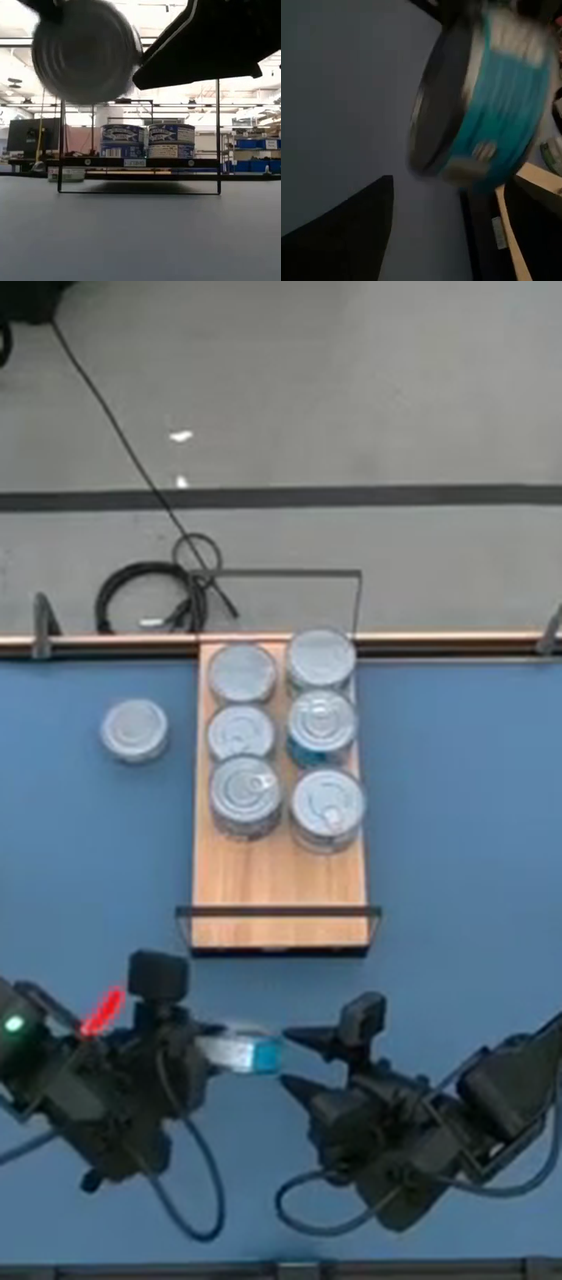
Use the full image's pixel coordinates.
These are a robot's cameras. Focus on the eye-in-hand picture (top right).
In the wrist camera's image, what's the vertical gap between the tin located at (x=485, y=93) and the gripper's pointing direction (cm)? Count down as positive. Answer: -4.3
how much to nudge the hand left or right for the tin located at (x=485, y=93)
Use cm. Positive means left. Answer: -0.8
Tell me how far into the scene the tin located at (x=485, y=93) sits, measured from the camera. Use cm. Answer: 7.6
